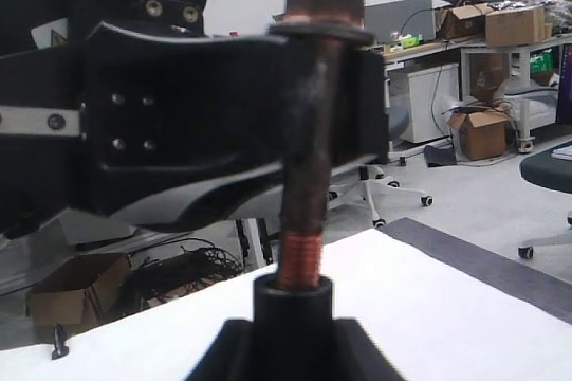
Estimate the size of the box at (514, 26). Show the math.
Real size ≈ 34.3 cm
Endpoints: (487, 30), (544, 23)
Apparent size = √((544 − 487)² + (30 − 23)²) = 57 px
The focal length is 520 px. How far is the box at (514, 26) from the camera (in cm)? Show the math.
Distance from the camera = focal length × real size / apparent size = 520 × 34.3 / 57 = 312.9 cm
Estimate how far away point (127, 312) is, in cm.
210.2
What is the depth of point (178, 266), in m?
2.21
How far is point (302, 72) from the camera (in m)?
0.10
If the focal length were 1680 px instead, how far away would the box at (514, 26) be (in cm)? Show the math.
Distance from the camera = focal length × real size / apparent size = 1680 × 34.3 / 57 = 1010.9 cm
